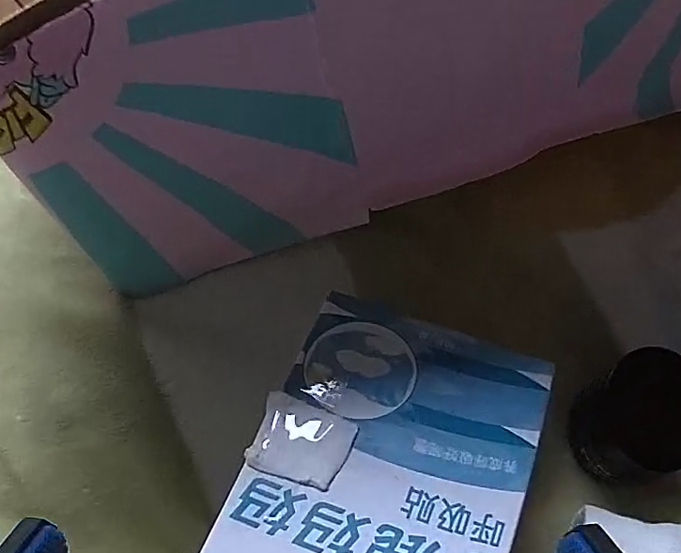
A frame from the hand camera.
- Find the black jar. Give the pixel, then the depth in millimeters. Write can't see it for anything that's not in the picture.
- (641, 417), 134 mm
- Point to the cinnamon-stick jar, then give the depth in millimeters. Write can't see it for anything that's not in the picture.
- can't see it
- What is the distance between the camera and the spot at pixel (108, 315)? Roughly is fine.
- 183 mm
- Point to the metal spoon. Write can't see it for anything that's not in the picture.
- can't see it
